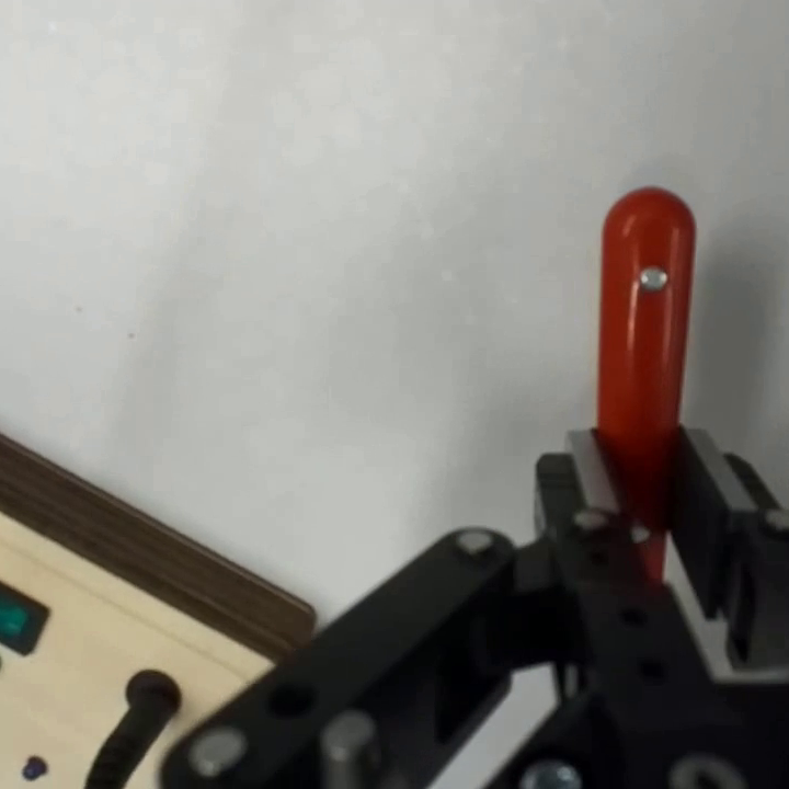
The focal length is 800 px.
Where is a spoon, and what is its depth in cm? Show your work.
Position in the image: (647, 319)
Edge pixels: (598, 379), (680, 386)
Size in the image = sqrt((680 - 598)**2 + (386 - 379)**2) = 82 px
Physical size ~ 1.6 cm
Depth = focal length * physical size / size in the image = 800 * 1.6 / 82 = 15.6 cm
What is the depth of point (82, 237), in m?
0.203
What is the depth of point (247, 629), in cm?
20.3
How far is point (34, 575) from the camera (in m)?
0.198
